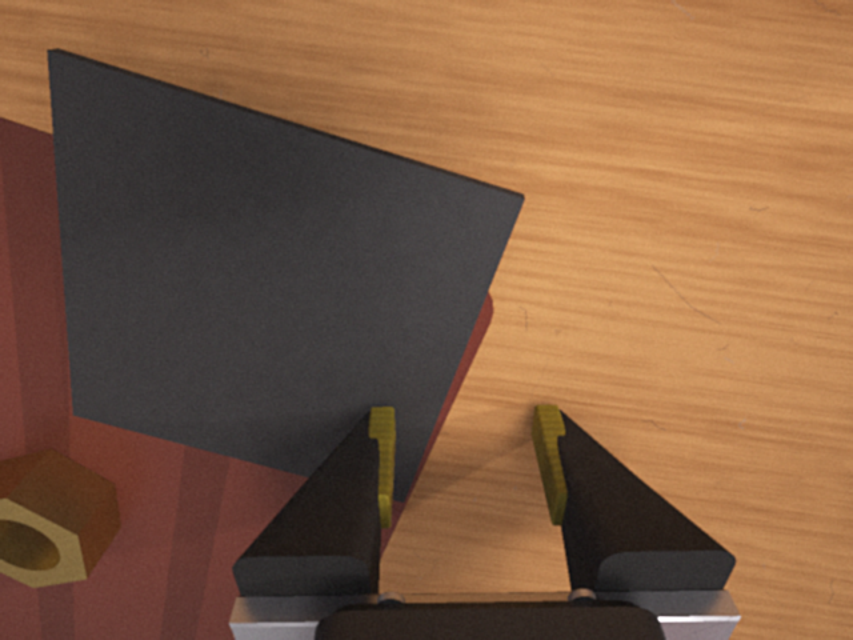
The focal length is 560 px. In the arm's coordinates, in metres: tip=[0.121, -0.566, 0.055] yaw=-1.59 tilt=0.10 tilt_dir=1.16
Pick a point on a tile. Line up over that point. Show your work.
Tile: pixel (259, 272)
Going straight down, the gripper lands at: (464, 413)
Error right in the picture ≈ -0.051 m
Error up in the picture ≈ 0.044 m
Picture right, in the arm's axes = (cos(yaw), sin(yaw)) = (cos(-1.59), sin(-1.59)) = (-0.019, -1.000)
Picture up, in the arm's axes = (-sin(yaw), cos(yaw)) = (1.000, -0.019)
Move = error right * picture right + error up * picture up = -0.051 * (-0.019, -1.000) + 0.044 * (1.000, -0.019) = (0.045, 0.050) m
New position = tip + move = (0.121, -0.566) + (0.045, 0.050) = (0.166, -0.516) m
Length of the move = sqrt(0.045^2 + 0.050^2) = 0.067 m
Lined up before moving (within 0.02 m)? 0.067 >= 0.02, so no
